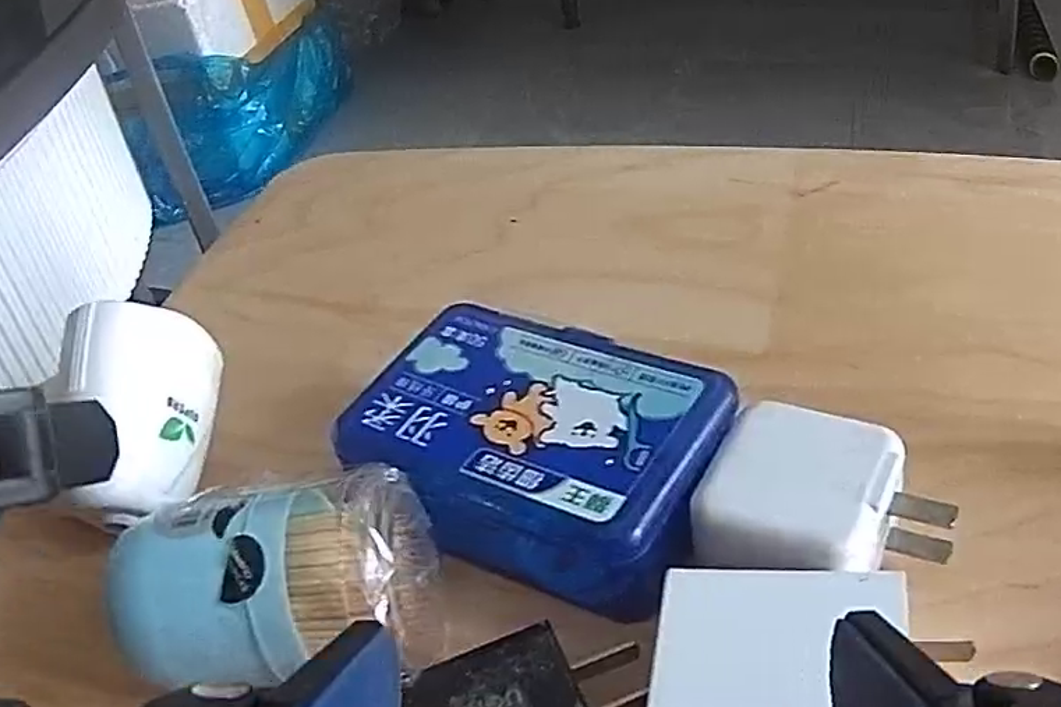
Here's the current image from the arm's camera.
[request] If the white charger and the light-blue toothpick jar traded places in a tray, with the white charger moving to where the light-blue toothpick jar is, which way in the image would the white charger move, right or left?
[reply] left
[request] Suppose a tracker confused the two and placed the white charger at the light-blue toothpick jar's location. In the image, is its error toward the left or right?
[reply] left
